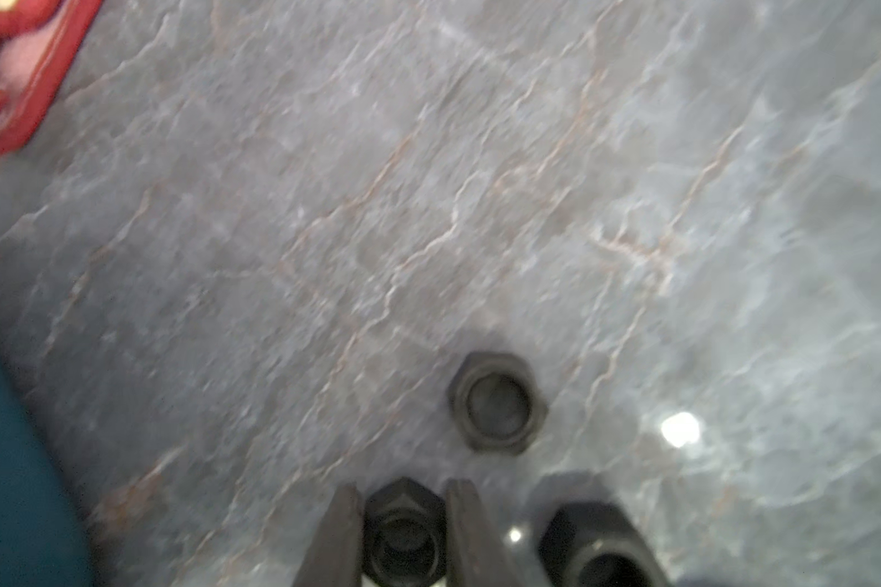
| width of the black nut seen at (493,394) in scene | 2.4 centimeters |
| the black nut seen at (493,394) depth (from camera) | 9.8 centimeters |
